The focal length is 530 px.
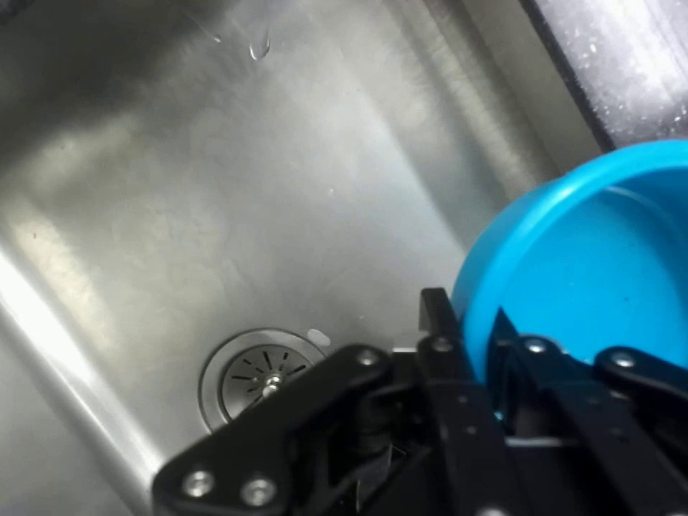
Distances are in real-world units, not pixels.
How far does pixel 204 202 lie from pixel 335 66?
0.136m

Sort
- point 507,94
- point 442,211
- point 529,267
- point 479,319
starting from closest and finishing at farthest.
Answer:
point 479,319 → point 529,267 → point 507,94 → point 442,211

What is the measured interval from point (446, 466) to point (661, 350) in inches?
5.59

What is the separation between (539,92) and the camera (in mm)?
276

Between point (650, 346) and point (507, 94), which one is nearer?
point (650, 346)

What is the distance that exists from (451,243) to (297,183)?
0.121 m

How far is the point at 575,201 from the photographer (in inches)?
5.41

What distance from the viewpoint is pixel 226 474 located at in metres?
0.086

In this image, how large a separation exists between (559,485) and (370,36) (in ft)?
1.094

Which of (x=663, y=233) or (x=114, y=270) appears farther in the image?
(x=114, y=270)

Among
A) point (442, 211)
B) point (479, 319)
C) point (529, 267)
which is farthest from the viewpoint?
point (442, 211)

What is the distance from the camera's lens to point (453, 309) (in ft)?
0.509

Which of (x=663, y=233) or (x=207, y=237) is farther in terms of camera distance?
(x=207, y=237)

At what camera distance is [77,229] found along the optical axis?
0.401 metres

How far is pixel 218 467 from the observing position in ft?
0.287

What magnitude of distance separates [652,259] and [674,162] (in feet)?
0.172

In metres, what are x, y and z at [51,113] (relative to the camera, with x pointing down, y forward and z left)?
(-0.102, 0.384, 0.207)

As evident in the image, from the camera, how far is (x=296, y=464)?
0.095 meters

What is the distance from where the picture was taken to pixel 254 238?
0.396 meters

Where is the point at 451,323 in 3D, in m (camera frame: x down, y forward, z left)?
(0.018, 0.141, -0.029)

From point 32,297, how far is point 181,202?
139 millimetres

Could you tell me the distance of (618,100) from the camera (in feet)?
0.746

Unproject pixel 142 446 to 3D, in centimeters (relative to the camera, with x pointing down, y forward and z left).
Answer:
(15.3, 43.5, 16.3)
